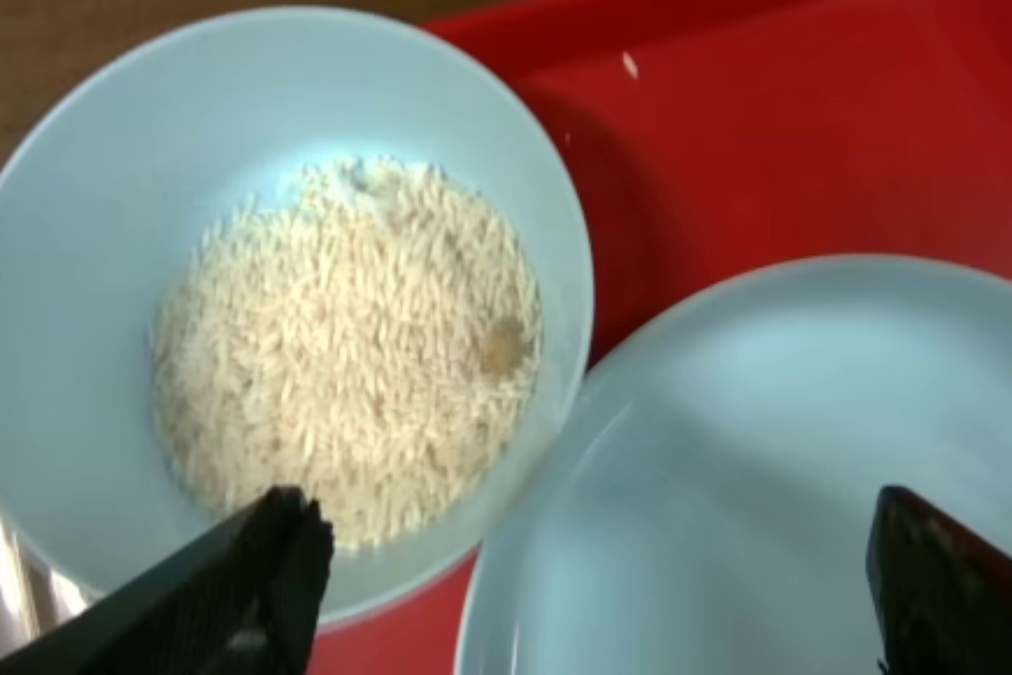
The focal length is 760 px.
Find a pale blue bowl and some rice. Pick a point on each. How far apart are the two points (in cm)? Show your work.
Pale blue bowl: pixel (264, 91), depth ≈ 16.7 cm
Rice: pixel (347, 329), depth ≈ 17.5 cm
Difference in the image plane ≈ 5.6 cm
Depth difference = 17.5 - 16.7 = 0.8 cm
Distance = sqrt(difference in the image plane^2 + depth difference^2) = sqrt(5.6^2 + 0.8^2) = 5.7 cm
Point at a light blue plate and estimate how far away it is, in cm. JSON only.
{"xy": [843, 375], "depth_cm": 19.0}
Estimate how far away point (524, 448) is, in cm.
15.9
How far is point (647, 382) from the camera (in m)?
0.182
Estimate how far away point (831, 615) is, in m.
0.177
